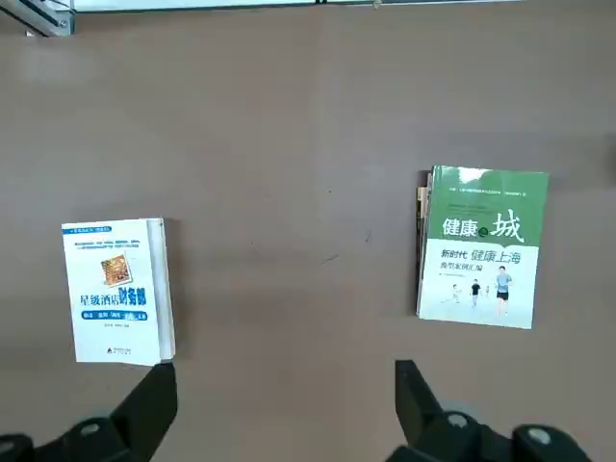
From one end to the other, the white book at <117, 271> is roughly 23.0 centimeters.
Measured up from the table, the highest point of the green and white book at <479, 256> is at 4.6 centimeters.
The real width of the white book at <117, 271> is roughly 15.8 centimeters.
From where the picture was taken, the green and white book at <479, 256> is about 57.2 centimeters away.
